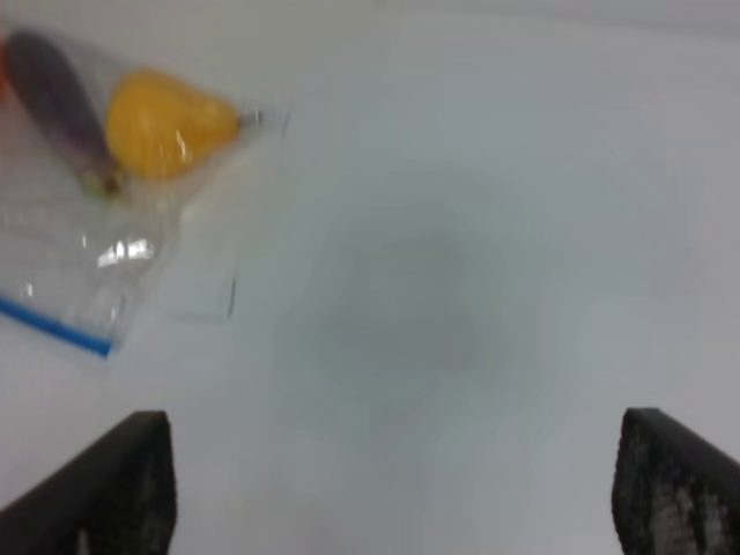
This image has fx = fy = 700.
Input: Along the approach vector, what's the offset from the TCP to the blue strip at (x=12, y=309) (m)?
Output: Roughly 0.312 metres
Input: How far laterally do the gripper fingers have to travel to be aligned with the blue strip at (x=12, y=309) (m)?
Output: Left 0.219 metres
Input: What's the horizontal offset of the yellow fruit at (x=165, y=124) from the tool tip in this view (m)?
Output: Left 0.133 metres
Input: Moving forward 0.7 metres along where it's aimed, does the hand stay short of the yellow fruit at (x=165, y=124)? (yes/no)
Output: No
